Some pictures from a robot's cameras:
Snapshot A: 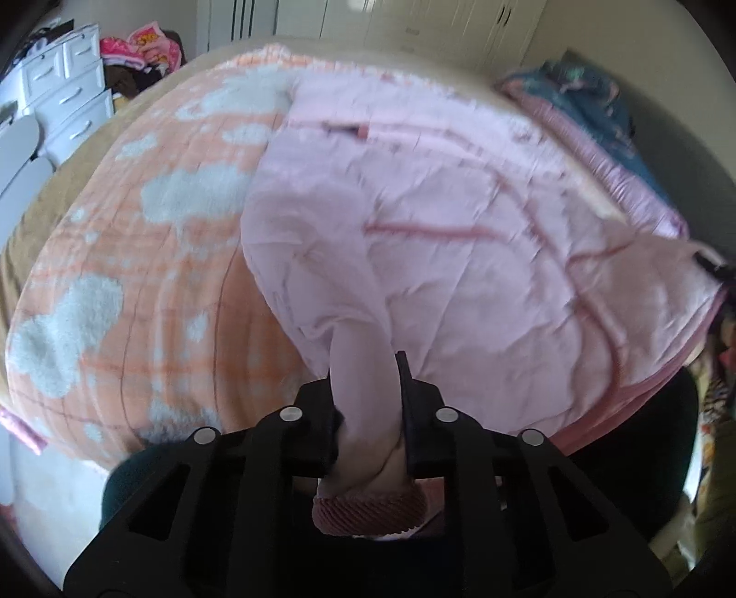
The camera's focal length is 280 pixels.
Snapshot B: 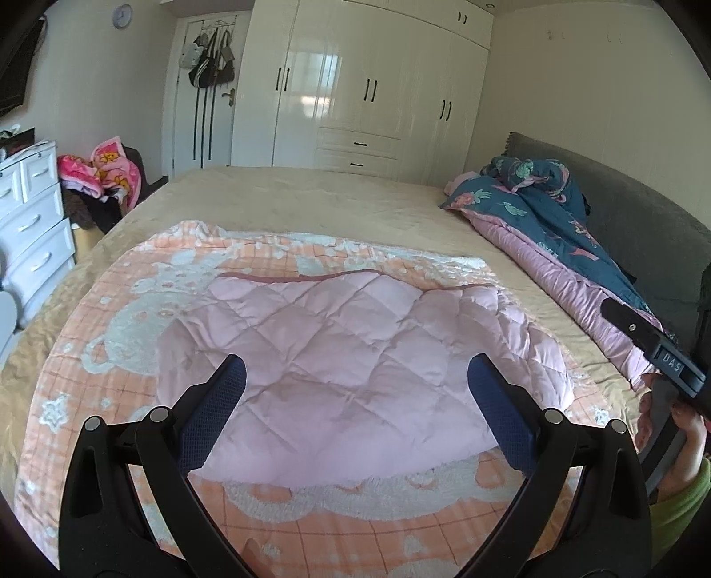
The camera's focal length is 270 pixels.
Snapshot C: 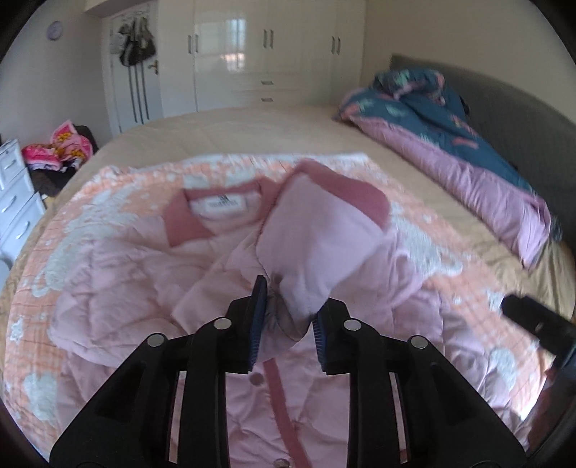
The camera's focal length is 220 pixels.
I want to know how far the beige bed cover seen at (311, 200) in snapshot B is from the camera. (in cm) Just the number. 101.1
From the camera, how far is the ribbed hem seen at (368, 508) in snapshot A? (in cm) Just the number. 6.4
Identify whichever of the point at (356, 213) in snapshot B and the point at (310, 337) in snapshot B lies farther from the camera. point at (356, 213) in snapshot B
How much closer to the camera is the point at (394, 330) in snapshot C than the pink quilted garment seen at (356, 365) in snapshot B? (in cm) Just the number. 5.3
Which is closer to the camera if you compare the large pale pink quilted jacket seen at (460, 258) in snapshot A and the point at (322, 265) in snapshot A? point at (322, 265) in snapshot A
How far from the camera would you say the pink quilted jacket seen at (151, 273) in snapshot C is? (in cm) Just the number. 27.1
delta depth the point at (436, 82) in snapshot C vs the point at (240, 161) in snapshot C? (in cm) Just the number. 19.2
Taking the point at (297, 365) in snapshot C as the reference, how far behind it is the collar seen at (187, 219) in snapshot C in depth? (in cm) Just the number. 14.8
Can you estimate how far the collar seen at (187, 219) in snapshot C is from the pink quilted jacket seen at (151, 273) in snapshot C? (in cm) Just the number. 11.2
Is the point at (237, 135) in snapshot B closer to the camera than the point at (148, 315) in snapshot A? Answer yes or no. no
